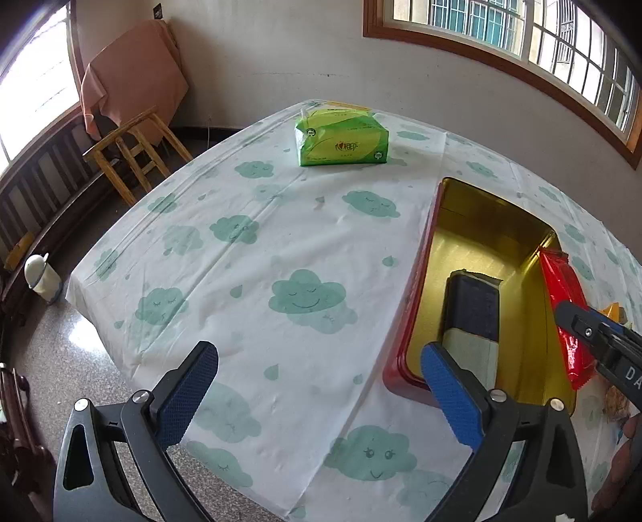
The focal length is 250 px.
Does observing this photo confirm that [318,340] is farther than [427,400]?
Yes

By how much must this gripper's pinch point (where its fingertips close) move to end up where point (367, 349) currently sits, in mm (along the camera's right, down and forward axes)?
(39, 26, 59)

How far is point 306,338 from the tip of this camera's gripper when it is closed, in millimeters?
69

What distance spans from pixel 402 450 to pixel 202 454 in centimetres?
15.1

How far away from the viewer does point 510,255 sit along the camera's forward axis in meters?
0.242

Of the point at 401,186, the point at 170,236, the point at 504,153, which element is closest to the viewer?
the point at 170,236

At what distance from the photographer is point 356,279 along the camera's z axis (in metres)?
0.228

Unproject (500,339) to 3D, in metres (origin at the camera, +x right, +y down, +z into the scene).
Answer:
(0.174, 0.064, 0.185)

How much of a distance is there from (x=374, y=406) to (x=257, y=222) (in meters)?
0.223

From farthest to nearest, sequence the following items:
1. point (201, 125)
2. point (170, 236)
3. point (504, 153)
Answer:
point (201, 125), point (504, 153), point (170, 236)

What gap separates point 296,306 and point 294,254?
0.058m

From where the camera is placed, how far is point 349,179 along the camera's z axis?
0.320 meters

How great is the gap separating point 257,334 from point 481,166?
1.564 feet

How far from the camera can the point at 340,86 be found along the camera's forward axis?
1.031 metres

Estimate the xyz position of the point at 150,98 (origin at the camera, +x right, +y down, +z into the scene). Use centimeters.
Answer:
(-129.3, -133.6, 119.9)

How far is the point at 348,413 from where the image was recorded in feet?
0.524

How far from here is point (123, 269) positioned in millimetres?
241

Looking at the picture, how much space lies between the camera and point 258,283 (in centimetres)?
22.7

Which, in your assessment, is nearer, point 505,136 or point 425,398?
point 425,398

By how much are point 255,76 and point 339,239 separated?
5.224 feet

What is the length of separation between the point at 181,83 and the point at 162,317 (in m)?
2.161

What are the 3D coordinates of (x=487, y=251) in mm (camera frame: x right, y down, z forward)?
(201, -26, 246)

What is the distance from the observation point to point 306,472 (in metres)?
0.133

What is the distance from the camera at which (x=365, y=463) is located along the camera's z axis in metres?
0.136

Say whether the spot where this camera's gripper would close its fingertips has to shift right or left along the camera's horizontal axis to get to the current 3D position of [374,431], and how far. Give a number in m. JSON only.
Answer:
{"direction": "right", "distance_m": 0.040}

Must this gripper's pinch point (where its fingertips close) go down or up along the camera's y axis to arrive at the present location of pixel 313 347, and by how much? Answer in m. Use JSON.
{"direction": "down", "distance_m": 0.024}

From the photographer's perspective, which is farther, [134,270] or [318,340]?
[134,270]
